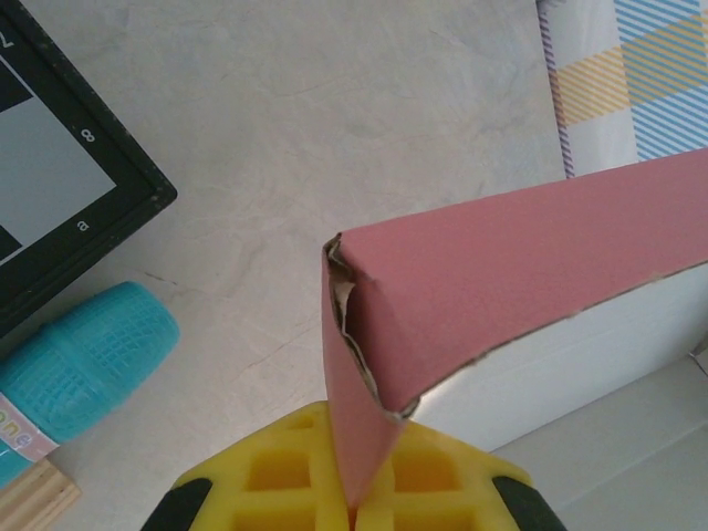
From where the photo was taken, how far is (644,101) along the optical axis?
0.605 meters

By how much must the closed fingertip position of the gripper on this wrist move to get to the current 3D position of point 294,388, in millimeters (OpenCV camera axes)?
(-35, 43, 185)

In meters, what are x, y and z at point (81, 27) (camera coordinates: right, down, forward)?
(-0.130, -0.117, 0.209)

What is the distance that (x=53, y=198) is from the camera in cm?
16.2

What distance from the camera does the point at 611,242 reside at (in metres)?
0.066

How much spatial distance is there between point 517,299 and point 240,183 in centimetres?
23.0

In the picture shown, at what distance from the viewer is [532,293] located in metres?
0.058

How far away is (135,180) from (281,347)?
0.444 ft

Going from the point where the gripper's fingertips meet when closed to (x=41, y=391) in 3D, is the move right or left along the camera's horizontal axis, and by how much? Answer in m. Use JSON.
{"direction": "left", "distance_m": 0.110}

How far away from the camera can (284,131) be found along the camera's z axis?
288 millimetres

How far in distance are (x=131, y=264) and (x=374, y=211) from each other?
0.606ft

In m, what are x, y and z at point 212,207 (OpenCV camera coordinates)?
(-0.077, -0.034, 0.250)

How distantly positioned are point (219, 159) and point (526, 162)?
41.4cm

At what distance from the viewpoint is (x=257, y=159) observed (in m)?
0.272

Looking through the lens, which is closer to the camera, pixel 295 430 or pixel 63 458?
pixel 295 430

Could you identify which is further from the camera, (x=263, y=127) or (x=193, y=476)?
(x=263, y=127)

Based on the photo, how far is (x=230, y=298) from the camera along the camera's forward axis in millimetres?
252

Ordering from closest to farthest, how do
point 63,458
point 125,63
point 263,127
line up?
point 63,458 → point 125,63 → point 263,127

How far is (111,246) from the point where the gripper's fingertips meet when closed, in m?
0.133

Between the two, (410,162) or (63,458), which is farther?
(410,162)

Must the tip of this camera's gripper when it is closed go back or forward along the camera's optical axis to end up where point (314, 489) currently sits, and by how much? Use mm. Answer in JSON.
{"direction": "back", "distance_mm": 32}

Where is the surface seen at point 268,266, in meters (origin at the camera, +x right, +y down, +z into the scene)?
(-0.050, -0.001, 0.272)

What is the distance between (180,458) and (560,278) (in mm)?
226

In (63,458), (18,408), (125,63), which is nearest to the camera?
(18,408)

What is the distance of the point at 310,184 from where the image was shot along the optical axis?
0.300 m

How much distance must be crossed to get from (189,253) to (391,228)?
19.5 centimetres

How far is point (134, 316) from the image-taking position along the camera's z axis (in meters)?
0.177
